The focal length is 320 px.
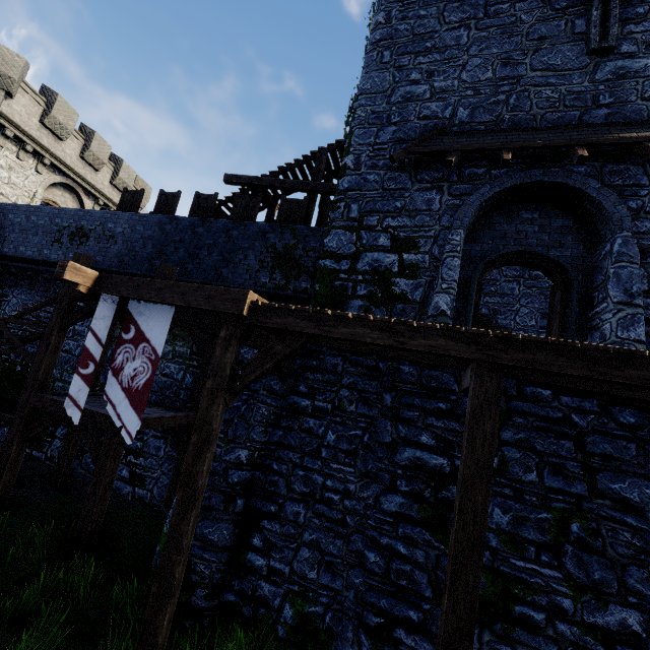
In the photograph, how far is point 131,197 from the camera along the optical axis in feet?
49.2

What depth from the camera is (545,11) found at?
8188 millimetres

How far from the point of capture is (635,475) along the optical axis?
212 inches

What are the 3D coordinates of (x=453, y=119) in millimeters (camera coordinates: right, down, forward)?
(3286, -5260, 8312)

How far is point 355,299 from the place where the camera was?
316 inches

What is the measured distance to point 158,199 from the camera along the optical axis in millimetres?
14484

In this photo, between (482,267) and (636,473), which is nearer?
(636,473)

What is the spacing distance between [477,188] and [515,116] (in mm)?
2026

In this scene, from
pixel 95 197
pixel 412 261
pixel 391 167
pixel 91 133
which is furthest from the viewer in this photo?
pixel 95 197

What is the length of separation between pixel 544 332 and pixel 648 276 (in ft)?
26.4

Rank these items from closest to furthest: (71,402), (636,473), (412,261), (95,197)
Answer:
(636,473)
(71,402)
(412,261)
(95,197)

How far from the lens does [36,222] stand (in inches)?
578

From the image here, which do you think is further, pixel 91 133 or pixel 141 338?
pixel 91 133

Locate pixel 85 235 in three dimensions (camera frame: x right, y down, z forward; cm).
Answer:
(-1014, -381, 1378)

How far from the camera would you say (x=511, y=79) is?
8.06 metres

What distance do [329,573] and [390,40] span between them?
13.5 m

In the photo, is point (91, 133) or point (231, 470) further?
point (91, 133)

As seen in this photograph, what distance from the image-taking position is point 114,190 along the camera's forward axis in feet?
72.8

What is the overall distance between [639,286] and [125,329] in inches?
393

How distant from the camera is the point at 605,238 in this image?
6.88 metres

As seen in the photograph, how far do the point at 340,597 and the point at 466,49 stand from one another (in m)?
13.0

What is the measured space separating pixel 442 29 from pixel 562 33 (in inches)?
117

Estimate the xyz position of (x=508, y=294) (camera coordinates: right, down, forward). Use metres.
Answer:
(8.12, -1.37, 14.39)
